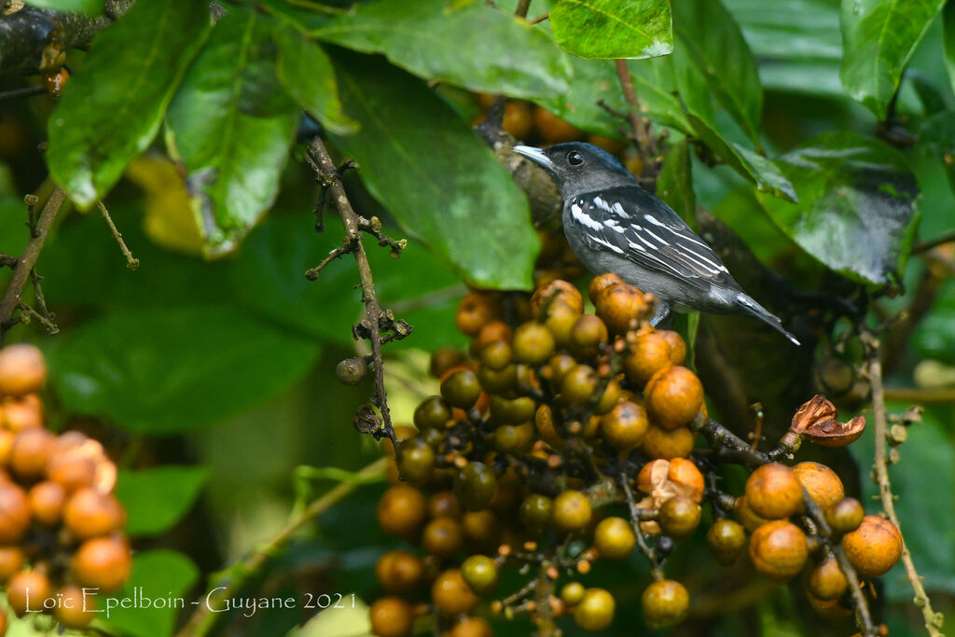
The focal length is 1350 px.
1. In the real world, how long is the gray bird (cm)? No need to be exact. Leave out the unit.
15
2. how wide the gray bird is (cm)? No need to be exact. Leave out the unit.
4
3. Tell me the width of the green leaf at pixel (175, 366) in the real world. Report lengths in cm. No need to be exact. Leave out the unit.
6
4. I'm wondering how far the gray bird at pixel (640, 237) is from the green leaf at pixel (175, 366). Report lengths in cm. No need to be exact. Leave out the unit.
24
